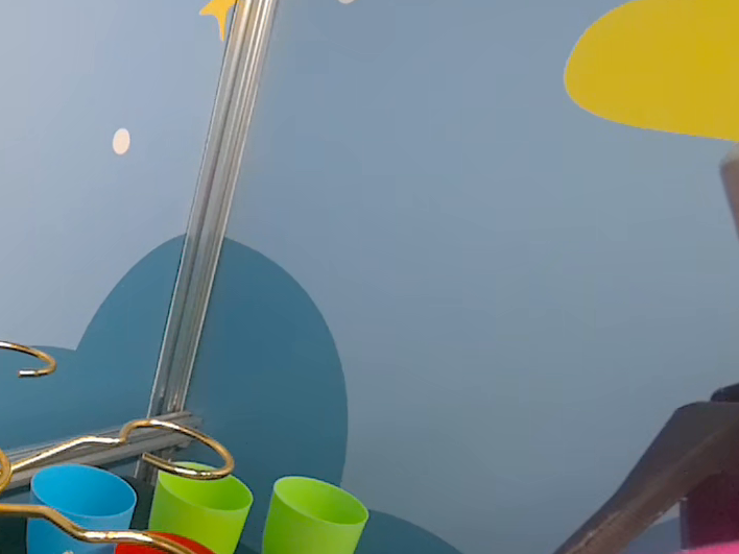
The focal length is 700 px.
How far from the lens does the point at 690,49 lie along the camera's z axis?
2.435ft

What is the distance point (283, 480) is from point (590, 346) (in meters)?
0.305

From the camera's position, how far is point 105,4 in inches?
27.24

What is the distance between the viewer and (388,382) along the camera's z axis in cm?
82.8

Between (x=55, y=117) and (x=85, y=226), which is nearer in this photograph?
(x=55, y=117)

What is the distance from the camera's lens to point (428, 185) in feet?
2.683

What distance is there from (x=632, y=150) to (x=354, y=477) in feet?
1.271

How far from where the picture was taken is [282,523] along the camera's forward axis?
0.595m

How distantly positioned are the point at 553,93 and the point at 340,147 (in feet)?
0.662

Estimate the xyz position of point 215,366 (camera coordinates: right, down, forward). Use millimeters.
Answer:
(-194, 107, 916)

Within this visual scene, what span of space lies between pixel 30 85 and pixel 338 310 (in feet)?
1.332

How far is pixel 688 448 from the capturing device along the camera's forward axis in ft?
0.797

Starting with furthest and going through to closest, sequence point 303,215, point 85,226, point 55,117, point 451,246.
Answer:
point 303,215 > point 451,246 > point 85,226 > point 55,117

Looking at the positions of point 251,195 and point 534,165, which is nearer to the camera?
point 534,165

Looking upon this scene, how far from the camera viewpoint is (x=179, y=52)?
0.803m

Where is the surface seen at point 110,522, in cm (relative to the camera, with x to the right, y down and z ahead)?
(-17.9, 16.3, 46.7)

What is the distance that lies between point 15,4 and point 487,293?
513 millimetres

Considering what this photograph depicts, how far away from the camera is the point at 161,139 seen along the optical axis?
0.812m

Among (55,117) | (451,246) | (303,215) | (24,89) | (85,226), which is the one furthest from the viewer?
(303,215)

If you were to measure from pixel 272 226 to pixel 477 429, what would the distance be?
31.5 centimetres

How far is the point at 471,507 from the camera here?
0.792 metres

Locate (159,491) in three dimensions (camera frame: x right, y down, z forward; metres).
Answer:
(-0.165, 0.163, 0.548)
